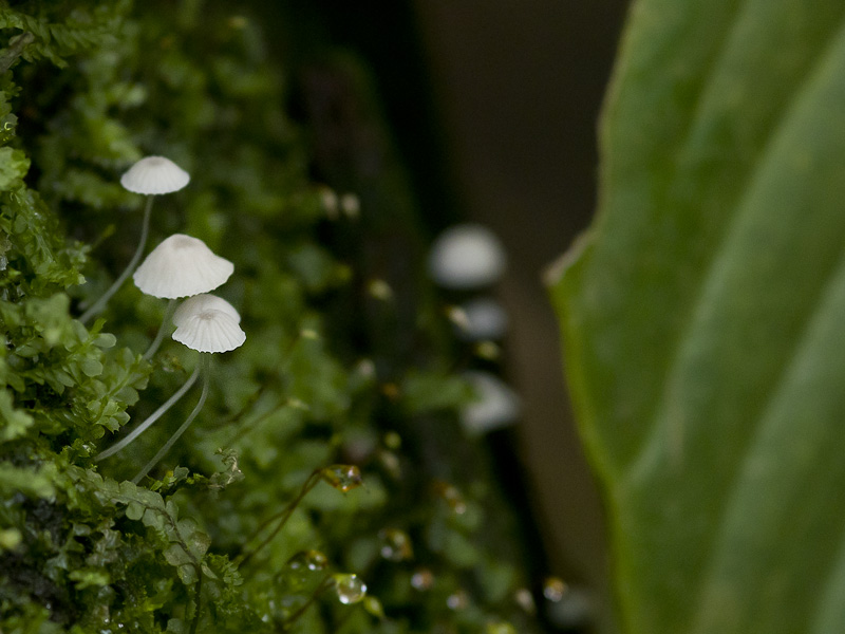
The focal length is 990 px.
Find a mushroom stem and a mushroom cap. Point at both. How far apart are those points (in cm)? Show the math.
Mushroom stem: at (126, 271), depth ≈ 8.2 cm
Mushroom cap: at (181, 268), depth ≈ 7.4 cm
Gap in the image plane ≈ 0.7 cm
Depth gap = 8.2 − 7.4 = 0.8 cm
Straight-line distance = √(gap in the image plane² + depth gap²) = √(0.7² + 0.8²) = 1.1 cm
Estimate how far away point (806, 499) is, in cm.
9.4
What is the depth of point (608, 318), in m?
0.092
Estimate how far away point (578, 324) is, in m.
0.092
